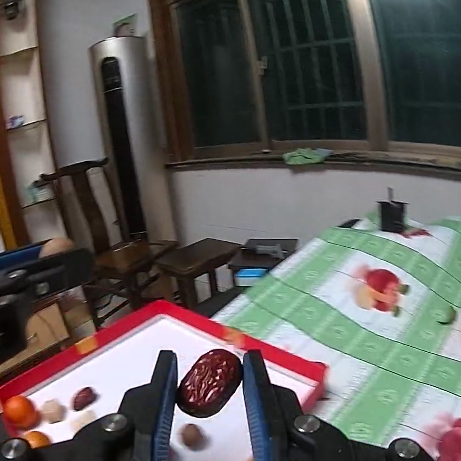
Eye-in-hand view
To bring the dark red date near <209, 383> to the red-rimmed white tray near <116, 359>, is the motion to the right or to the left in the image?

left

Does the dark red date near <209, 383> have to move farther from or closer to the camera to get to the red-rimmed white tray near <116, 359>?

farther

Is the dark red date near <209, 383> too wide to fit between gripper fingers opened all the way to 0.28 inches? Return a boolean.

True

